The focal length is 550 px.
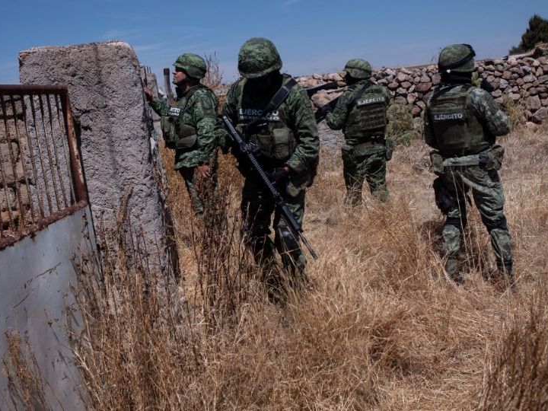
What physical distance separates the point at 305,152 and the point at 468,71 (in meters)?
1.34

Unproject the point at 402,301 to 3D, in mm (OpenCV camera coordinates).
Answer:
(733, 546, 3163)

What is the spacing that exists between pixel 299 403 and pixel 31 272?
122 cm

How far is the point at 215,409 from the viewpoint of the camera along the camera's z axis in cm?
211

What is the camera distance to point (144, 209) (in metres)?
2.72

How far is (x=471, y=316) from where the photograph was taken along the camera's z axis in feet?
9.77

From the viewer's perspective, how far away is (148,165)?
8.80 ft

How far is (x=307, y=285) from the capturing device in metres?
3.14

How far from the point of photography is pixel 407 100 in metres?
11.2

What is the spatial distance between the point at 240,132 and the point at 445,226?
1.66 m

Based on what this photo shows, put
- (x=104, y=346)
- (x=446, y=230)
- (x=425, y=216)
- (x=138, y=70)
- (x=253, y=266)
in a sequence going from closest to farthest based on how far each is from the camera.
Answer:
(x=104, y=346), (x=138, y=70), (x=253, y=266), (x=446, y=230), (x=425, y=216)

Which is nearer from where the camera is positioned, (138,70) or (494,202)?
(138,70)

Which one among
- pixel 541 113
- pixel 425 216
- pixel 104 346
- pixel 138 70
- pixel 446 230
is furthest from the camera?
pixel 541 113

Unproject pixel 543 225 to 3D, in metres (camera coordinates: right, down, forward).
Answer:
(2.20, 0.16, 4.53)

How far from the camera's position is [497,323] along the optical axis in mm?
2762

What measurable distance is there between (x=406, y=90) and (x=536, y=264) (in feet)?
26.3

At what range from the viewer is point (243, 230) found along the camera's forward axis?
328cm

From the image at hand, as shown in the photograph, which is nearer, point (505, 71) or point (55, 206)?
point (55, 206)

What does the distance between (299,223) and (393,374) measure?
1.14m

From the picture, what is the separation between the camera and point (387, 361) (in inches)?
107

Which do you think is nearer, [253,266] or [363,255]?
[253,266]

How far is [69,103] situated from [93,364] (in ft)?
3.95

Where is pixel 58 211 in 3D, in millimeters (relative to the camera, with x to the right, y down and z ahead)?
(-934, 28, 2375)
